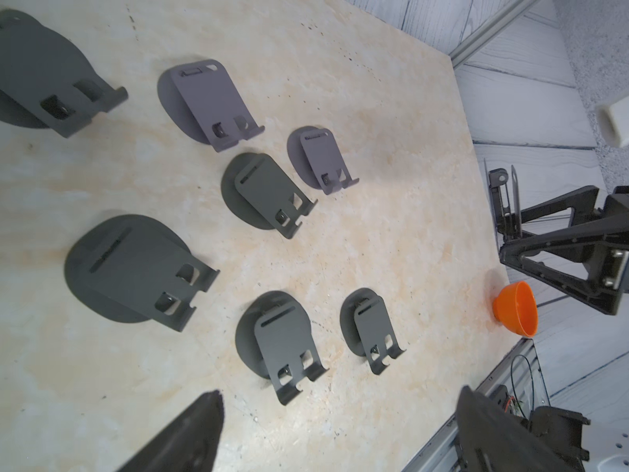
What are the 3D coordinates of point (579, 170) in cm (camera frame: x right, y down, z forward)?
(57.1, -13.3, 53.2)

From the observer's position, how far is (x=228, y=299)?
0.27 meters

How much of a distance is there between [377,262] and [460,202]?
31.1 centimetres

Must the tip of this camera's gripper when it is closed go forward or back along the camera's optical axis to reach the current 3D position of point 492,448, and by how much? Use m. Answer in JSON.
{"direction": "back", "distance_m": 0.030}

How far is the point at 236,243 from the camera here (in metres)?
0.28

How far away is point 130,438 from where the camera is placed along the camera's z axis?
0.21m

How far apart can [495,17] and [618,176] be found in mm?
424

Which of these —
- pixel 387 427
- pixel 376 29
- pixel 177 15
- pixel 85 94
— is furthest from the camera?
pixel 376 29

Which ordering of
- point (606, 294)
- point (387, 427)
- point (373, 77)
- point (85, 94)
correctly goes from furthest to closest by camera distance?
point (373, 77) > point (387, 427) > point (85, 94) > point (606, 294)

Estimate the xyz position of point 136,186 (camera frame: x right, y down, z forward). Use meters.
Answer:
(-0.156, -0.040, 0.249)

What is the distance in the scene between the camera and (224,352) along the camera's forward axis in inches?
10.06

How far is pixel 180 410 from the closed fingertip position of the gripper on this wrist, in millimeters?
200

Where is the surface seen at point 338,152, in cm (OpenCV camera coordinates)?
(3.6, -10.8, 37.1)

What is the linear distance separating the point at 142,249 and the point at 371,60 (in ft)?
1.56

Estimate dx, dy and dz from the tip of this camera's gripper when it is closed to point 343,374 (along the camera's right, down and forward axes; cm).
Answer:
(3.0, 10.6, 22.7)

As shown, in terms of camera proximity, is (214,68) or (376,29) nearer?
(214,68)

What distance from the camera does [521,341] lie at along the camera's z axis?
1.974 feet

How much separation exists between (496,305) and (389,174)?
375 mm

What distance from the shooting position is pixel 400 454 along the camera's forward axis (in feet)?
1.11

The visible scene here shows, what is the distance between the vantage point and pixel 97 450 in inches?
7.74

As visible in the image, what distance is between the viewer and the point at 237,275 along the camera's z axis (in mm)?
278

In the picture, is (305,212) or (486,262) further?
(486,262)

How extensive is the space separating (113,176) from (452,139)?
25.21 inches

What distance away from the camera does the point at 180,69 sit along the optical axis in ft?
0.89

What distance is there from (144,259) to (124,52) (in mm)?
188

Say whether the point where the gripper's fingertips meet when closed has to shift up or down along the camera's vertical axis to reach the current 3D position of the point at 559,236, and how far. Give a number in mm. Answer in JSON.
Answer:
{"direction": "up", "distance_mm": 55}

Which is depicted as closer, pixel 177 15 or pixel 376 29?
pixel 177 15
